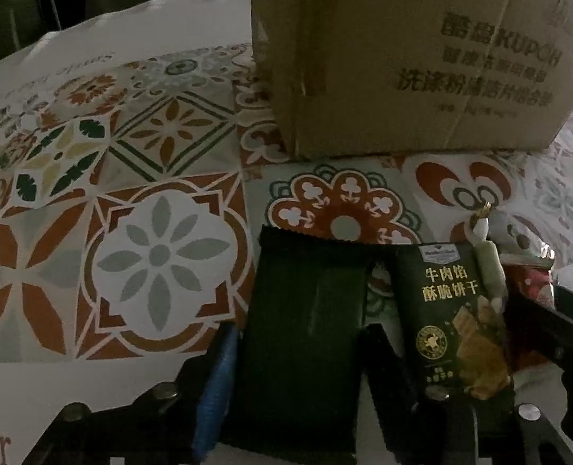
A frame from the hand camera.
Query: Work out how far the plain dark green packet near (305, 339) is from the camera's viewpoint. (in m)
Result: About 0.117 m from the camera.
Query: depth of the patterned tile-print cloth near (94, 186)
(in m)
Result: 0.173 m.
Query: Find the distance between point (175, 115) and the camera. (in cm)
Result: Close to 21.1 cm.
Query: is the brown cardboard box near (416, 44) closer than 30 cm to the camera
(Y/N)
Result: Y.
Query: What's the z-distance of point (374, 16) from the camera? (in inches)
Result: Estimated at 4.3 in.
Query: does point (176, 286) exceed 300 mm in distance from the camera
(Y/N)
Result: N.
